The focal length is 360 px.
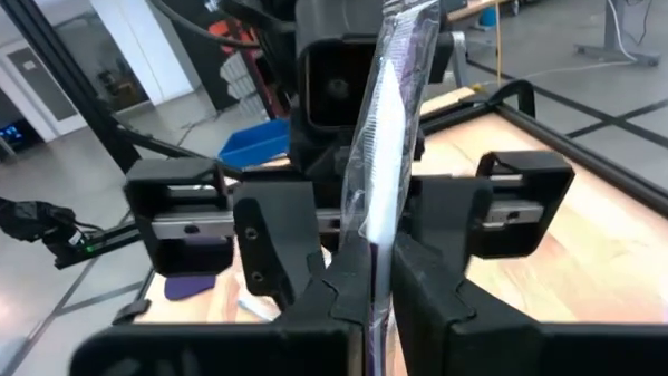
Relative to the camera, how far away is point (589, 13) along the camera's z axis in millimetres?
3538

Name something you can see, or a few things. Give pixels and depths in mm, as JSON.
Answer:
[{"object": "toothbrush", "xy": [390, 129], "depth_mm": 100}, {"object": "wrapper", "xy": [373, 247], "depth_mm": 96}]

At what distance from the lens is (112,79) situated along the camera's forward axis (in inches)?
197.94

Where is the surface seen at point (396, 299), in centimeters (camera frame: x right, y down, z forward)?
(1.6, 2.8, 8.9)

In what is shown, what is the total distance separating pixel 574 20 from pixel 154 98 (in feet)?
17.41

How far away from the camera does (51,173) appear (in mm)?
4539

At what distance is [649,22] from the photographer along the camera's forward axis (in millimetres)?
2878

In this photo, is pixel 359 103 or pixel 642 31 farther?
pixel 642 31

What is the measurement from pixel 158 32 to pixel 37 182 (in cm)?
242.1

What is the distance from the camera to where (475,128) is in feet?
2.31

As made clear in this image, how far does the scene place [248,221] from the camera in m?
0.14

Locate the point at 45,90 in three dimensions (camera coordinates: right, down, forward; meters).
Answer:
(-3.791, -1.276, 4.748)

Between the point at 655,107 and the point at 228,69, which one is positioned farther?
the point at 228,69

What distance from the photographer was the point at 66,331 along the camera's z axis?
207.5 cm

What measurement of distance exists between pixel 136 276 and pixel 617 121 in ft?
9.99

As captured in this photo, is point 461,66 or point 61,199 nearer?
point 461,66

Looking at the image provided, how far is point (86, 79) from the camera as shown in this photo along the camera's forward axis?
2.105 ft

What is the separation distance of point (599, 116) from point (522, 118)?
1.91 metres
